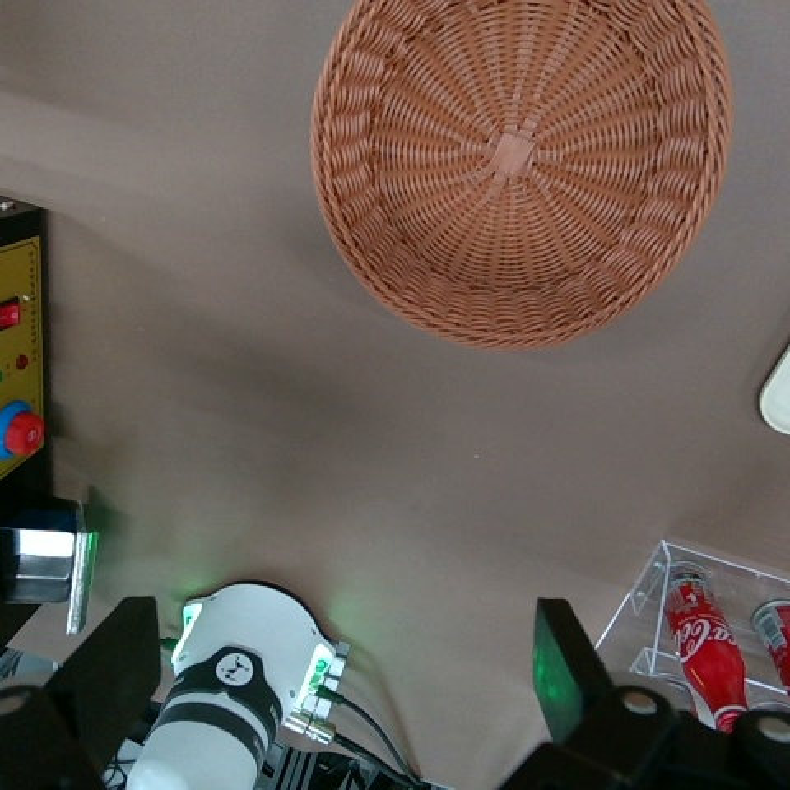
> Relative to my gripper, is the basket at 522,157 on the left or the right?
right
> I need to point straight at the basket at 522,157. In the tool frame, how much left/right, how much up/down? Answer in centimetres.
11.0 cm to the right, 18.6 cm up
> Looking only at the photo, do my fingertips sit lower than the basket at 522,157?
yes
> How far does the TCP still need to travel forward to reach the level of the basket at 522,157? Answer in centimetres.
36.7 cm
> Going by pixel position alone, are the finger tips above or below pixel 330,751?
above
